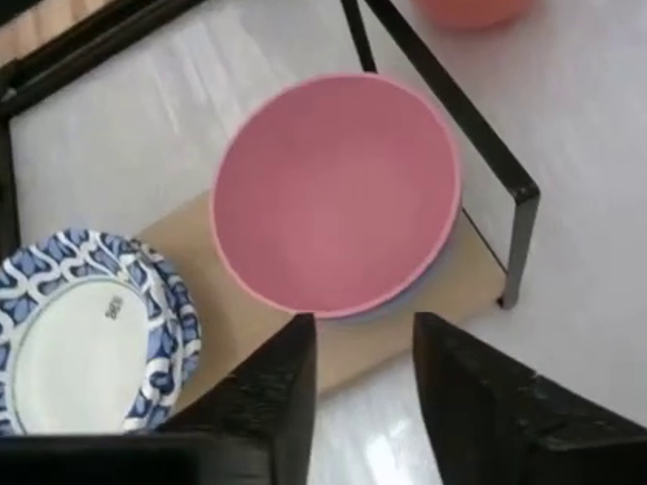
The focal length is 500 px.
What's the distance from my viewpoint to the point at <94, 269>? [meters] around 0.380 m
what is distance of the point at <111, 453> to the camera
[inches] around 1.4 in
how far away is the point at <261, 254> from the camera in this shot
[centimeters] around 31.8 cm
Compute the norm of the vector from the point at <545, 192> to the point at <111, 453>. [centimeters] around 39.9 cm
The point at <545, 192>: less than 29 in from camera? yes
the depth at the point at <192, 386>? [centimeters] around 36.7 cm
